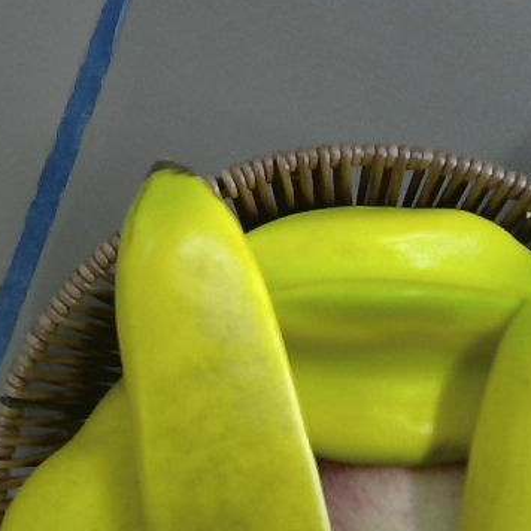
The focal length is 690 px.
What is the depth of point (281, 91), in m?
0.246
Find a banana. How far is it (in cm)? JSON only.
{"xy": [230, 484], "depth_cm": 14.3}
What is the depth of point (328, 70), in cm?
24.4
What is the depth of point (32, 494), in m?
0.188
